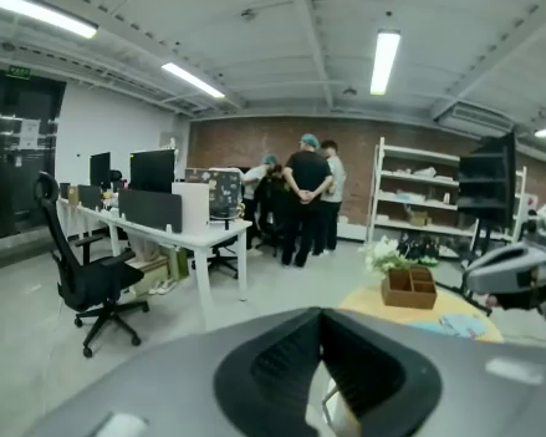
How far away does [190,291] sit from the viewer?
183.5 centimetres

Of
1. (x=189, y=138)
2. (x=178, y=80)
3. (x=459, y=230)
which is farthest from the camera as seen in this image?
(x=189, y=138)

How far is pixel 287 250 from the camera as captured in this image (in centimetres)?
246.0

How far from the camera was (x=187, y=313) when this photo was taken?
1.517 m

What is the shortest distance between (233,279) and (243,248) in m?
0.681

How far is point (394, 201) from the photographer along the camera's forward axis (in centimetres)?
263.4

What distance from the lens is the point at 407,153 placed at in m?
2.569

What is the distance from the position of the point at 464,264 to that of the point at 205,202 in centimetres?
385.2

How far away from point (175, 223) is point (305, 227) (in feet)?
5.161

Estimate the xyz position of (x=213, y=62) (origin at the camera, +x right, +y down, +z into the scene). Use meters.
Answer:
(-1.043, -2.368, 2.439)

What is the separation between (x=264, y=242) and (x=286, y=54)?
2.892m

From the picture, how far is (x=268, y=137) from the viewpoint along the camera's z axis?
13.041ft

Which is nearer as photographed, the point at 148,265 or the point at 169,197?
the point at 169,197

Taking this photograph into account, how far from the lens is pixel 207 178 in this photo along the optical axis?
125.2 centimetres

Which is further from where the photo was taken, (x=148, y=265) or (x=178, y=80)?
(x=178, y=80)

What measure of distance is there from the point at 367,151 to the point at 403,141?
78.4 cm

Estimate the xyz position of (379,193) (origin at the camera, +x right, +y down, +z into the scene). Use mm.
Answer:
(1804, -432, 2827)

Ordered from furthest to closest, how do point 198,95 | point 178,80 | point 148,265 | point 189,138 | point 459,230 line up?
point 189,138 → point 198,95 → point 178,80 → point 459,230 → point 148,265

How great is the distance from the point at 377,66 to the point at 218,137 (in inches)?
151.10

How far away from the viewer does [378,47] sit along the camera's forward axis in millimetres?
1170

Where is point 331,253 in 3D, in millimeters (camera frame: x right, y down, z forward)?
(957, 589, 2982)

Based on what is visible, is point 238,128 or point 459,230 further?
point 238,128

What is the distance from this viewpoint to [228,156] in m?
4.364
